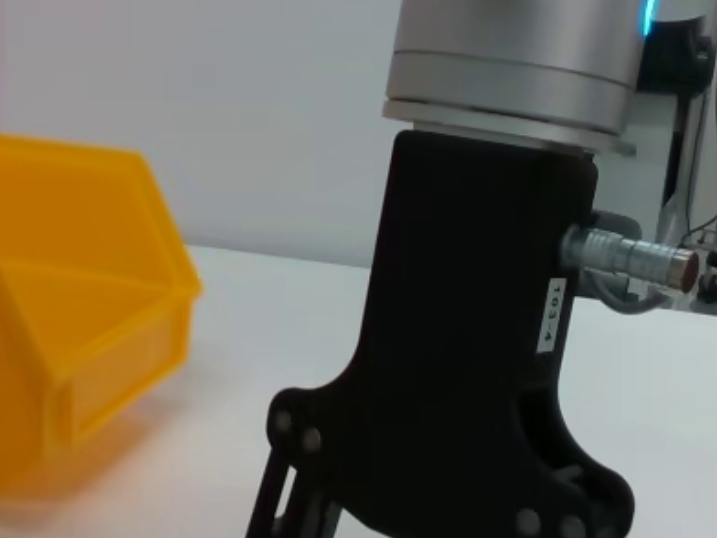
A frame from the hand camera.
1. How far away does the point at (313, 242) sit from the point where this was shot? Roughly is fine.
approx. 85 cm
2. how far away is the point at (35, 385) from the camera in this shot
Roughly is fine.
approx. 40 cm
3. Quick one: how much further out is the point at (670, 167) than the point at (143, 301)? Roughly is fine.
approx. 191 cm
